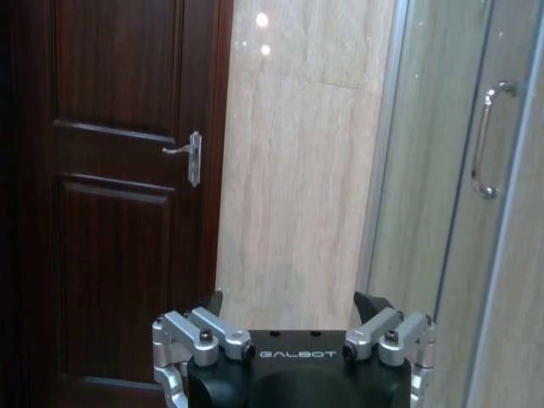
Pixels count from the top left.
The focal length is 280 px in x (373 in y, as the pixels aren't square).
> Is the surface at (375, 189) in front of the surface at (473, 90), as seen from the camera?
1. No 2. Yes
1
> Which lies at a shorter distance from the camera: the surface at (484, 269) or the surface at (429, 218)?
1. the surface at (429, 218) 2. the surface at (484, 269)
2
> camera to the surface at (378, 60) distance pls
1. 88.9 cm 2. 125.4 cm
1
